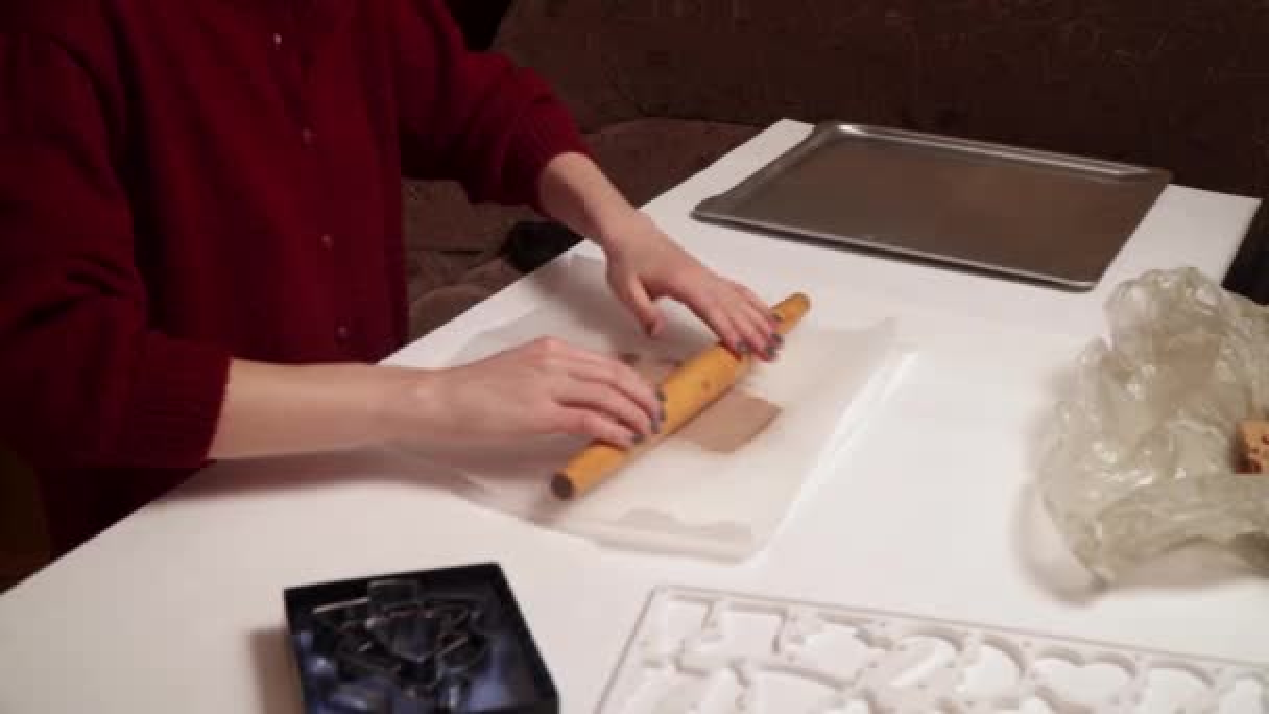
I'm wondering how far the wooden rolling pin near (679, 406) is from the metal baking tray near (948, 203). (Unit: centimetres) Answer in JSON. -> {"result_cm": 53.1}
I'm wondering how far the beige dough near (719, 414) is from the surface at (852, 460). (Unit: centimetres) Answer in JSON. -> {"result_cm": 9.7}
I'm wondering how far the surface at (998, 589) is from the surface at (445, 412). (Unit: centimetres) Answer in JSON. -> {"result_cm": 35.4}
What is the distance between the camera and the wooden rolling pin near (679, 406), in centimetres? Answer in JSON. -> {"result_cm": 121.4}
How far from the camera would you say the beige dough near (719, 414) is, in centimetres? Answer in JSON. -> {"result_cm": 124.9}
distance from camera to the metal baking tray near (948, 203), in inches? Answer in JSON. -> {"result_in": 65.0}
